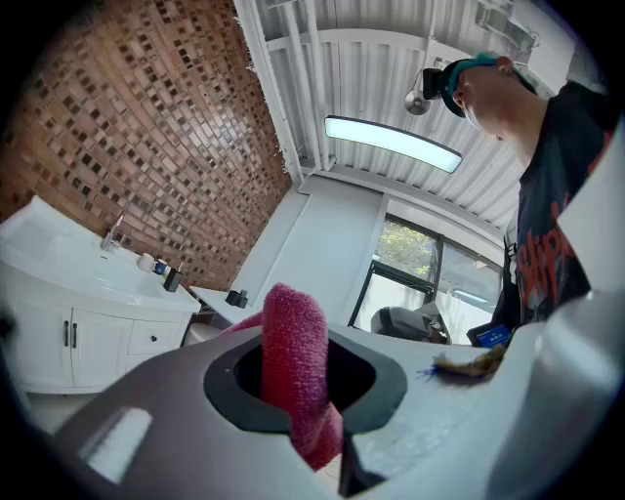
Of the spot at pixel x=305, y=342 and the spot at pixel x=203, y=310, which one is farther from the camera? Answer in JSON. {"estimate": "spot at pixel x=203, y=310"}
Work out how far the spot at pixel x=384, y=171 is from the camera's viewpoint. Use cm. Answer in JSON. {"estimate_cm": 184.3}
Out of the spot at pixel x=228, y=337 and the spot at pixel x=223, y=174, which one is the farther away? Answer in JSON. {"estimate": "spot at pixel x=223, y=174"}
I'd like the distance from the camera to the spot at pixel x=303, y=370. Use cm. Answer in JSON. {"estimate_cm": 6.0}
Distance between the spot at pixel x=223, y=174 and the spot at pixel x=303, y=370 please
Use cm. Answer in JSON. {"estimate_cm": 146.1}
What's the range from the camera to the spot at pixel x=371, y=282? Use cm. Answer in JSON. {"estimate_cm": 179.1}
